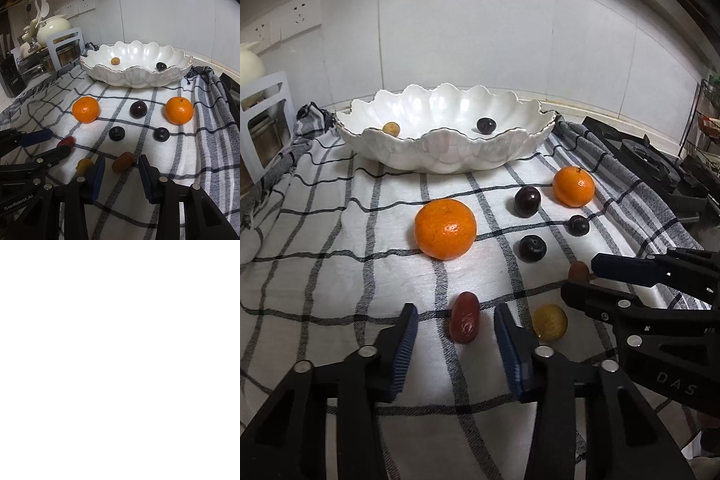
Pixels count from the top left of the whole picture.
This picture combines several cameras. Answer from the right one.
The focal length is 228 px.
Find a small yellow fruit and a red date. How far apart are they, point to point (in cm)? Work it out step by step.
Small yellow fruit: pixel (550, 321), depth ≈ 11.7 cm
Red date: pixel (464, 322), depth ≈ 12.2 cm
Gap in the image plane ≈ 4.9 cm
Depth gap = 12.2 − 11.7 = 0.5 cm
Straight-line distance = √(gap in the image plane² + depth gap²) = √(4.9² + 0.5²) = 4.9 cm
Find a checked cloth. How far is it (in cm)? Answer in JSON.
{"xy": [329, 277], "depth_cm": 15.2}
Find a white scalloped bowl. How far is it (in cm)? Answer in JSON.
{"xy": [443, 148], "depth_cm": 17.4}
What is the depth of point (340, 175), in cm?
24.8
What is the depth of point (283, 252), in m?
0.168
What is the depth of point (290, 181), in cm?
23.2
